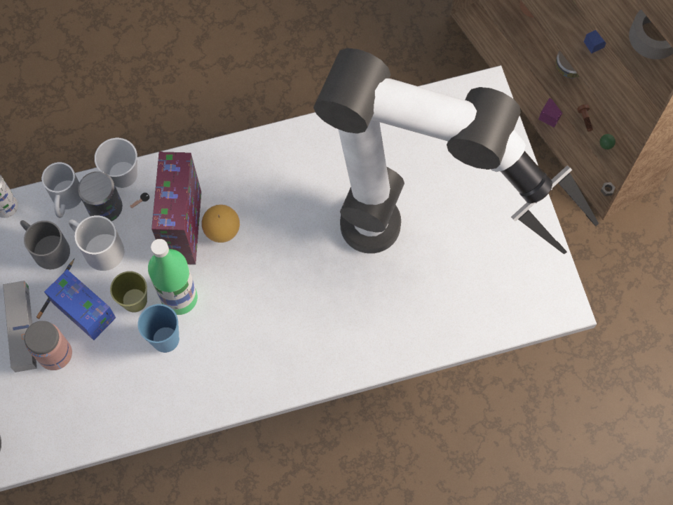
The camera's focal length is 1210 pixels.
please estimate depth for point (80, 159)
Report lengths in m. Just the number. 3.34
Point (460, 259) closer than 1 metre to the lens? no
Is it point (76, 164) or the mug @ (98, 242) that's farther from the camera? point (76, 164)
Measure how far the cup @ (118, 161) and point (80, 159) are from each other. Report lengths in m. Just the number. 0.78
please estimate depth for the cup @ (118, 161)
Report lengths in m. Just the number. 2.61
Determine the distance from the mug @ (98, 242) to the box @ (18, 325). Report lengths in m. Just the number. 0.24
